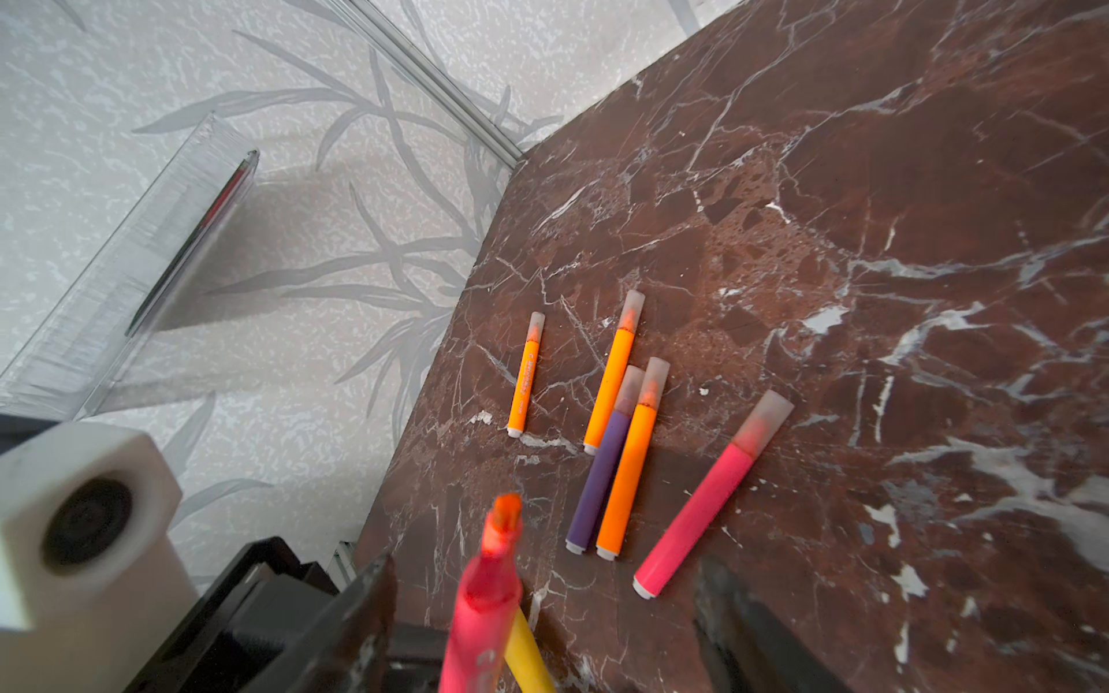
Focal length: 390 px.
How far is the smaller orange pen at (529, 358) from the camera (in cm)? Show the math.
Actual span ≈ 13.5 cm
Endpoints: (513, 437), (539, 312)
Apparent span = √((539 − 513)² + (437 − 312)²) = 128 px
Depth = focal length × actual span ÷ apparent span = 390 × 13.5 ÷ 128 = 41.1 cm
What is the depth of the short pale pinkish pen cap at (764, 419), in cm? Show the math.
Actual span ≈ 3.5 cm
Endpoints: (743, 450), (782, 396)
Apparent span = √((782 − 743)² + (450 − 396)²) = 67 px
Depth = focal length × actual span ÷ apparent span = 390 × 3.5 ÷ 67 = 20.4 cm
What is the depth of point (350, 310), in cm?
63.5
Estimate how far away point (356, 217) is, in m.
0.638
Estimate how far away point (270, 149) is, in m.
0.569
